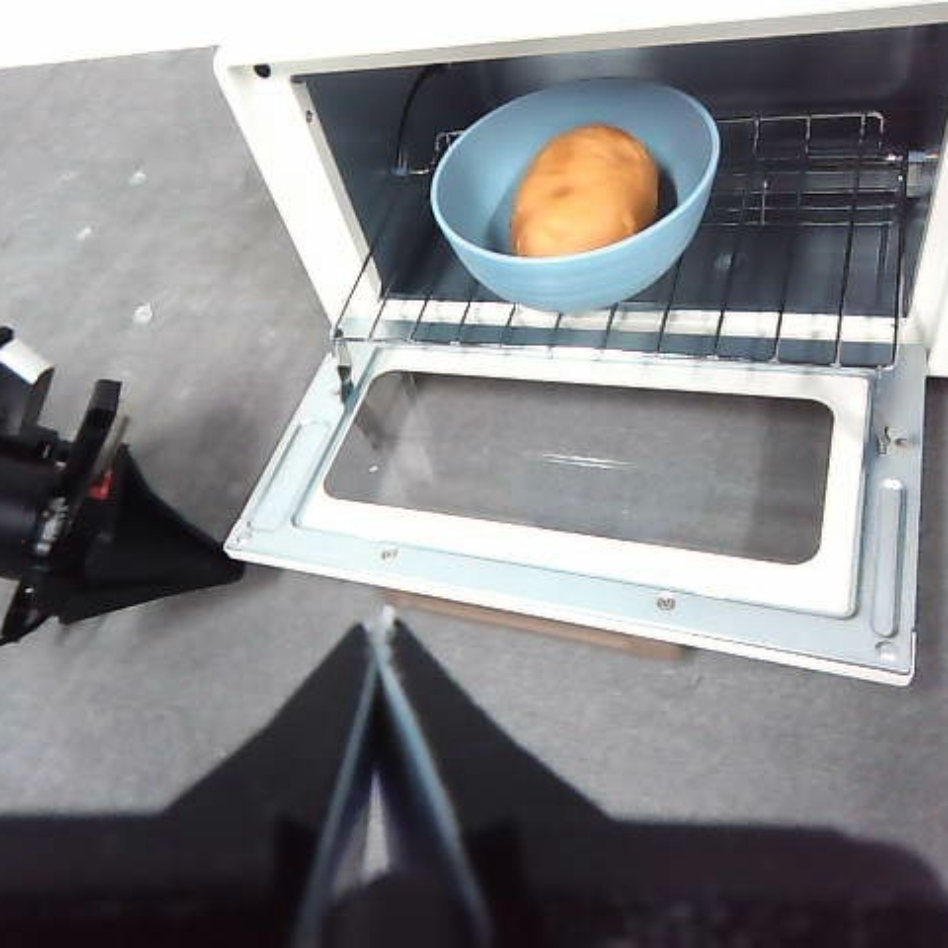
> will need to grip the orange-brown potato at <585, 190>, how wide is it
roughly 6.1 cm
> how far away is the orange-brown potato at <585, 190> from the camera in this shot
36.5 cm from the camera.
